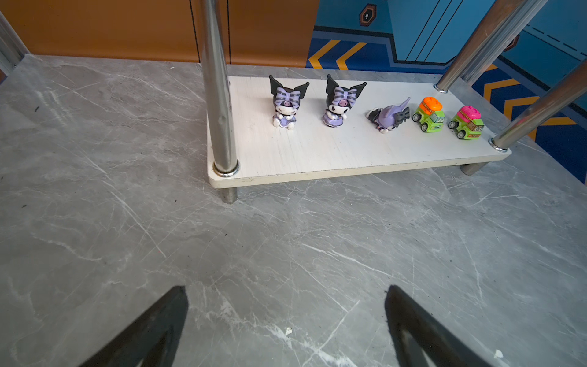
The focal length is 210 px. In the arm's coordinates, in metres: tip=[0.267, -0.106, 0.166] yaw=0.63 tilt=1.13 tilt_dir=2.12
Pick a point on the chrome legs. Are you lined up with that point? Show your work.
Chrome legs: at (219, 96)
Spot straight below the gripper: (261, 325)
Offset right in the image: about -0.055 m
Offset up in the image: about 0.129 m
Image right, in the arm's axes = (cos(yaw), sin(yaw)) = (cos(0.63), sin(0.63)) = (0.808, 0.589)
Image up, in the arm's axes = (-sin(yaw), cos(yaw)) = (-0.589, 0.808)
Move = offset right * image right + offset up * image up = -0.055 * (0.808, 0.589) + 0.129 * (-0.589, 0.808) = (-0.120, 0.072) m
New position = tip + move = (0.267, -0.106) + (-0.120, 0.072) = (0.147, -0.034) m
Length of the move = sqrt((-0.120)^2 + 0.072^2) = 0.140 m
Lined up (within 0.02 m)? 0.140 >= 0.02, so no
